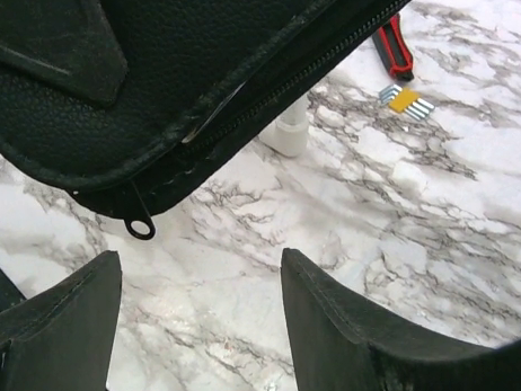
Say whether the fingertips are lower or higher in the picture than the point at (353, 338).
higher
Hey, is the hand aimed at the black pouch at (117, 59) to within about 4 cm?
no
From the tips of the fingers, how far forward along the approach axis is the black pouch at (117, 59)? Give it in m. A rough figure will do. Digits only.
0.02
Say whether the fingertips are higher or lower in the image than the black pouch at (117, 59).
lower
